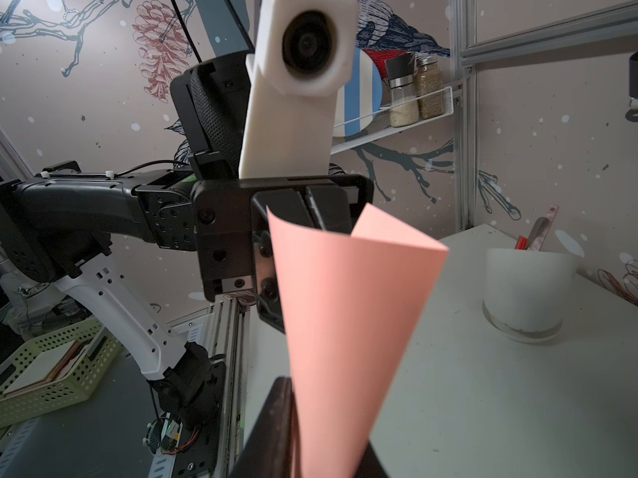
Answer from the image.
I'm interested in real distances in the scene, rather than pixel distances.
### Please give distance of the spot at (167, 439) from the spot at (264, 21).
60 centimeters

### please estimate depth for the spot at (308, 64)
11 centimeters

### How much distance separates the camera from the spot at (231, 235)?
14 centimeters

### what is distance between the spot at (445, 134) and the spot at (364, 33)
32 centimeters

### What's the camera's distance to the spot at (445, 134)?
74 centimeters

